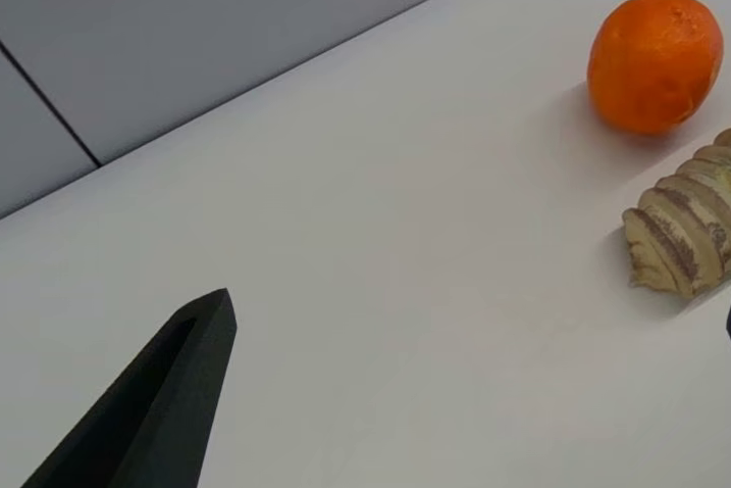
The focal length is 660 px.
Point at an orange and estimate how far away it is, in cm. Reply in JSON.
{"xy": [656, 53], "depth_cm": 36.0}
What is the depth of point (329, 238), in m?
0.40
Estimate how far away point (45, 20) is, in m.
0.34
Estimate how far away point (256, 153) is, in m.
0.42
